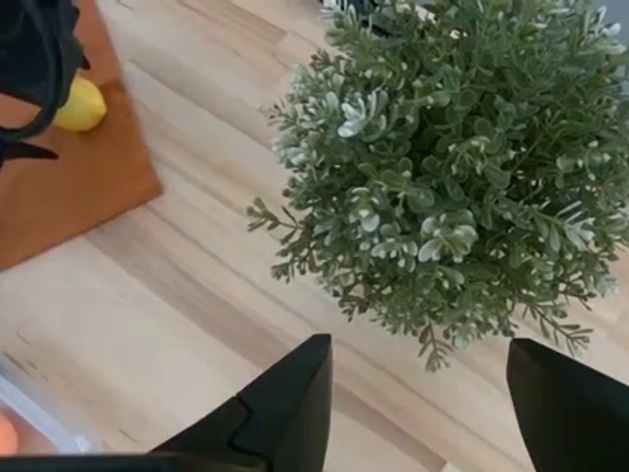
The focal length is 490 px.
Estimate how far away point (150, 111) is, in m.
0.41
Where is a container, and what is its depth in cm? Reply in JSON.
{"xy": [56, 427], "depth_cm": 31.9}
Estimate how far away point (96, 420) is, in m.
0.37
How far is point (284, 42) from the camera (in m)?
0.41
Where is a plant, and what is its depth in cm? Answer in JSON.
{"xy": [472, 143], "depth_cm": 16.8}
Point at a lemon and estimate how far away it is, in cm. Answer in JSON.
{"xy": [81, 113], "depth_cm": 37.8}
